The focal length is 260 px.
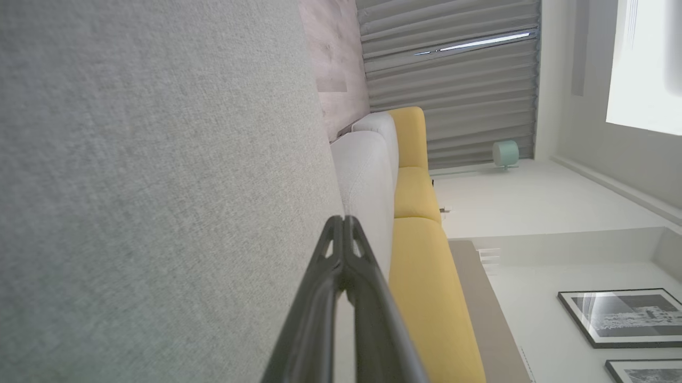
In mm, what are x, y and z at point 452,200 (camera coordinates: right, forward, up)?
(1115, 2597, 24)

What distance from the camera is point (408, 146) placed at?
2.719 m

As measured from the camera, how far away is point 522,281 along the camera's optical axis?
1.765m

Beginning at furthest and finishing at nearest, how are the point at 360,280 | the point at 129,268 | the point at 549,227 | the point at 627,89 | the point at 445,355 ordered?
the point at 627,89 > the point at 549,227 > the point at 445,355 > the point at 129,268 > the point at 360,280

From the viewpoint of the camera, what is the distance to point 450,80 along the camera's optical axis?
318.9cm

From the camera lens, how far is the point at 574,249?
177.6cm

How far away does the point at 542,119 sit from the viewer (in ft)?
10.115

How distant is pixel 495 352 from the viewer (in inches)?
42.90

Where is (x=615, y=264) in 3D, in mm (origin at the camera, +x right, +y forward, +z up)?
(1927, 1727, -437)

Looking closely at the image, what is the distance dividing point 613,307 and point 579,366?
48.9 centimetres

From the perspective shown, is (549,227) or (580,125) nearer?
(549,227)

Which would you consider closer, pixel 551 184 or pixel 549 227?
pixel 549 227

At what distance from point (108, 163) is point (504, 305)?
6.557ft

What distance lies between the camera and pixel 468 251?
5.902ft

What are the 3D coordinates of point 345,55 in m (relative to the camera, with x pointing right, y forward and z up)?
(0.042, 2.277, 1.306)

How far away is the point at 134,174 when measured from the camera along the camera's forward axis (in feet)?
0.365

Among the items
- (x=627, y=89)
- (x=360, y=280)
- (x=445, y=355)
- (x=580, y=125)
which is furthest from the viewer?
(x=580, y=125)

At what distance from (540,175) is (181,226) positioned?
3512 mm

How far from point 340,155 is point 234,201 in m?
0.804

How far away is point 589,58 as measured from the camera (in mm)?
2489

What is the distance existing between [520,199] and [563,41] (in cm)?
199.7

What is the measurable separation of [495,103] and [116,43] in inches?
151.58

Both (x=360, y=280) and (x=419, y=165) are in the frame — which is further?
(x=419, y=165)
